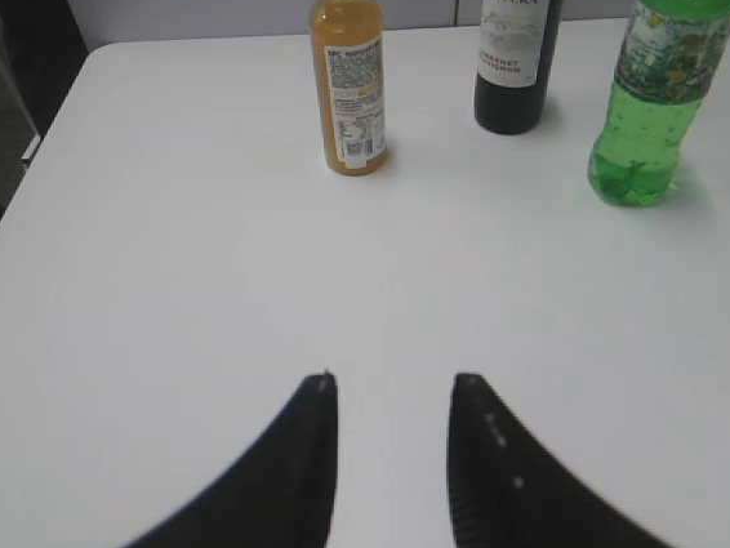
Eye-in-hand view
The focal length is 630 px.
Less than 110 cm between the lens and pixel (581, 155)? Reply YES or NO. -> YES.
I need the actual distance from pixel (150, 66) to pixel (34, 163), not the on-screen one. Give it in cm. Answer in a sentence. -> The vector from pixel (150, 66) to pixel (34, 163) has a length of 16.7 cm.
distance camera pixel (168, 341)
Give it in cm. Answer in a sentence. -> From the lens, pixel (168, 341) is about 42.6 cm away.
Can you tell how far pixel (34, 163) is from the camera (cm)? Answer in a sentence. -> Relative to the camera, pixel (34, 163) sits at a depth of 55.1 cm.
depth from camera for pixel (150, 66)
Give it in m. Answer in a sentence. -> Measured from the camera, pixel (150, 66) is 0.651 m away.
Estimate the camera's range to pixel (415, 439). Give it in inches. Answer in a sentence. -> The distance from the camera to pixel (415, 439) is 14.8 in.
